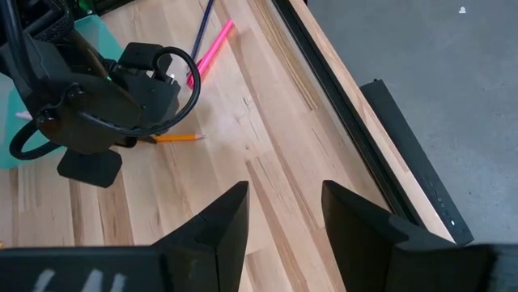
[request] Looking at this wrist camera image, in which direction, left or right, would the pink pen at (212, 49) have to be shifted to sit in line with the gripper?
[reply] right
[request] Relative to the dark pen at (202, 23), is the gripper positioned on the left or the right in this image?
[reply] right
